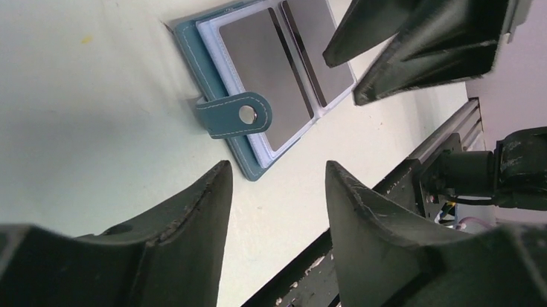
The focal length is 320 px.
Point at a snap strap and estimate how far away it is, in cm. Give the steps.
Pixel: (236, 116)
Edges: (231, 96), (238, 136)
Span in the image = √((238 - 231)² + (136 - 96)²) = 41 px
Physical span ≈ 2.2 cm
Distance from the camera = focal length × physical span / span in the image = 320 × 2.2 / 41 = 17.2 cm
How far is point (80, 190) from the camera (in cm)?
13.8
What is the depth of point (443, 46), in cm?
17.6
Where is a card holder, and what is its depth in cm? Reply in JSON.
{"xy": [189, 47], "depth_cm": 17.5}
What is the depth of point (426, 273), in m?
0.050
